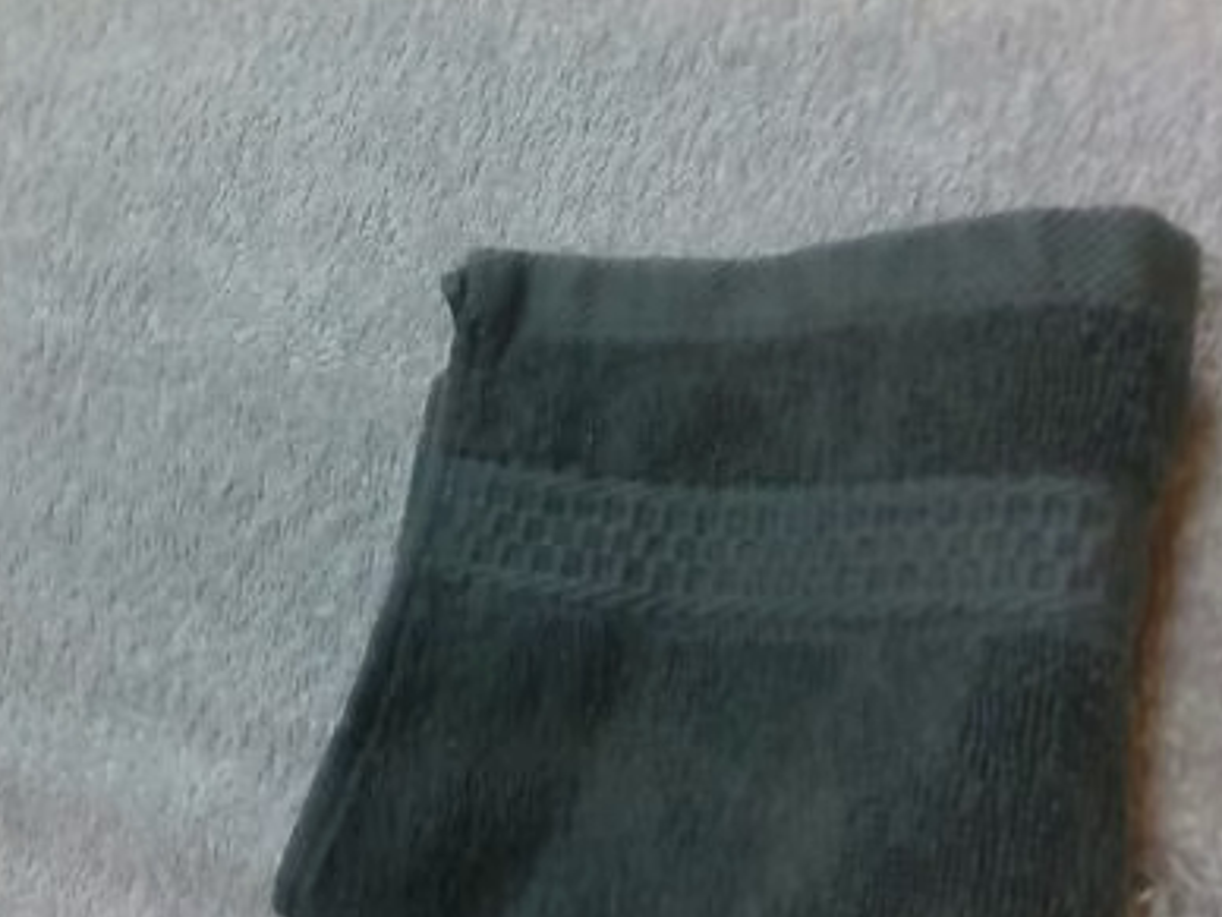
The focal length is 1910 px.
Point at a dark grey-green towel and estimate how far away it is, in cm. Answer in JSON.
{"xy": [729, 761], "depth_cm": 36.0}
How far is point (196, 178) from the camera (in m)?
0.472
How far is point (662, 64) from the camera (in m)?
0.420
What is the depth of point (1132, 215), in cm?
35.7
